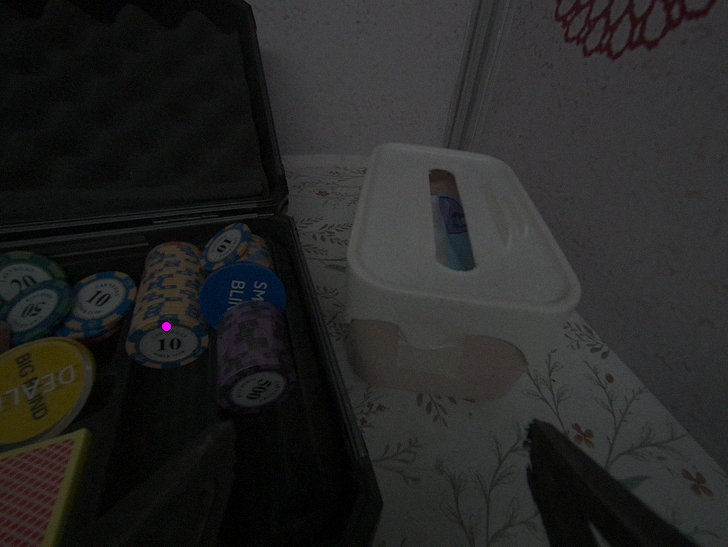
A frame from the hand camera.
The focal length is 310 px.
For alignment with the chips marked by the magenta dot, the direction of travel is left.
